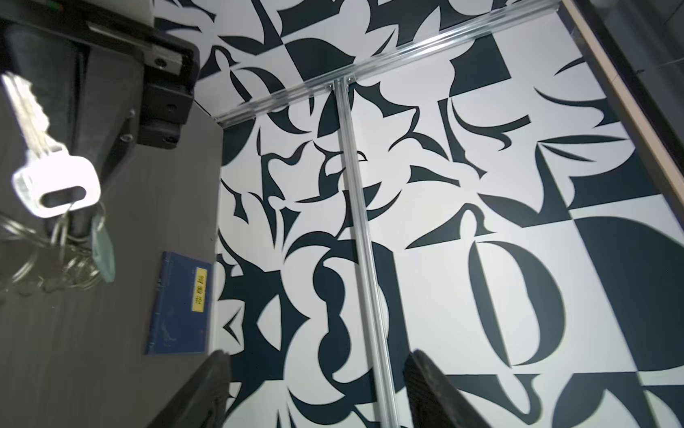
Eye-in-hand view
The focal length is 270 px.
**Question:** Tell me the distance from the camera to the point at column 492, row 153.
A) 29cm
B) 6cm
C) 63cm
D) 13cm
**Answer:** C

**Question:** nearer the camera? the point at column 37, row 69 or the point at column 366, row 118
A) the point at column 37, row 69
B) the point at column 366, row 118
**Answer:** A

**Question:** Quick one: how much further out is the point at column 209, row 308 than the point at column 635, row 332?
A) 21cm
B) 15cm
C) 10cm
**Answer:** B

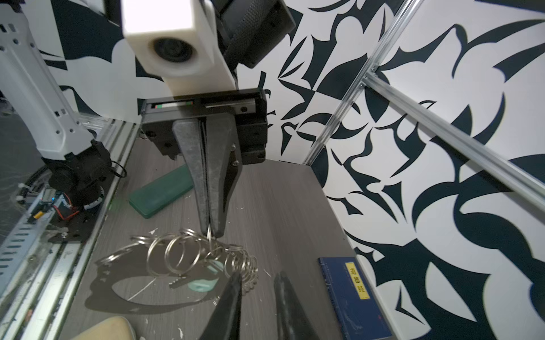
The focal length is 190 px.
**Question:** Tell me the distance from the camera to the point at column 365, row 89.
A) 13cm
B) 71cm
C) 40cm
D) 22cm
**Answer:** B

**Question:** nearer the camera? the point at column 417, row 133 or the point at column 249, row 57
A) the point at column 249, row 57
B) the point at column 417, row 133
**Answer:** A

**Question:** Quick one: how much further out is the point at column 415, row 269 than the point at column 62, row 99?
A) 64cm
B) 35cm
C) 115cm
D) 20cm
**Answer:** D

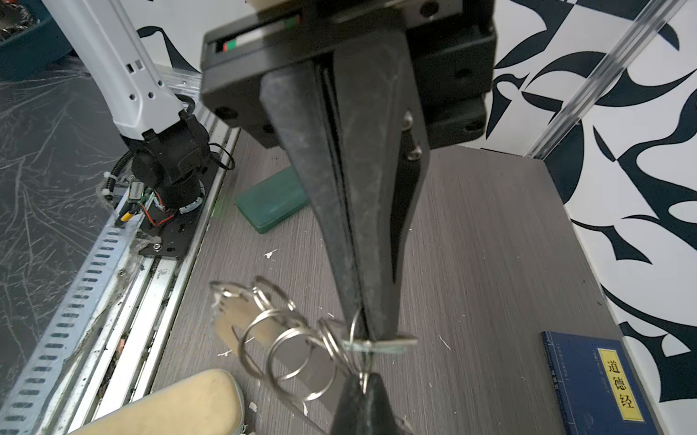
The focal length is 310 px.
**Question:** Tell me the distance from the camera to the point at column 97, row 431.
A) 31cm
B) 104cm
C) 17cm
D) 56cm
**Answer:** A

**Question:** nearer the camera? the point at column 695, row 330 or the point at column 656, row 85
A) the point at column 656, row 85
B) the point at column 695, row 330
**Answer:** B

